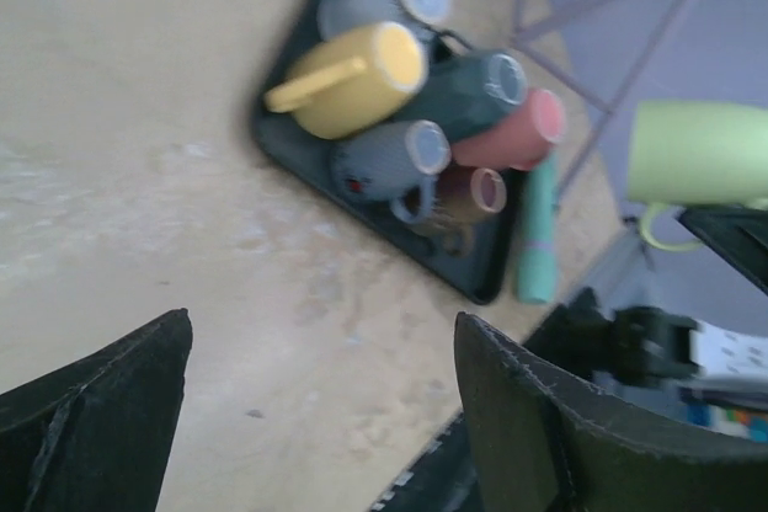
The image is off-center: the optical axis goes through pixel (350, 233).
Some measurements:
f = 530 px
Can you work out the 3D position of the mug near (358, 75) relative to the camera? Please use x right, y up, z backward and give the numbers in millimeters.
(6, 120, -403)
